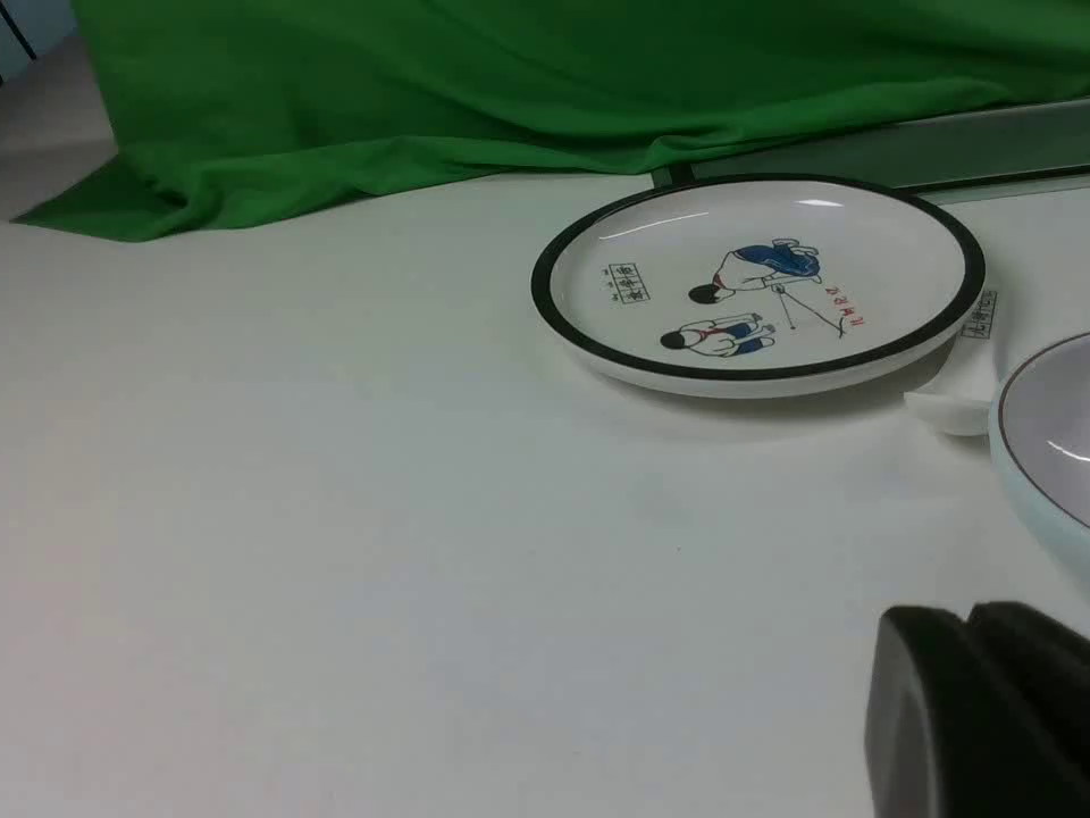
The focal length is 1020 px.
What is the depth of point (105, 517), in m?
0.392
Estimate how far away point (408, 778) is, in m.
0.280
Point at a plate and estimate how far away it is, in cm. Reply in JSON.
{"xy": [738, 285], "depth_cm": 46.6}
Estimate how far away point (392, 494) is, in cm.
38.1
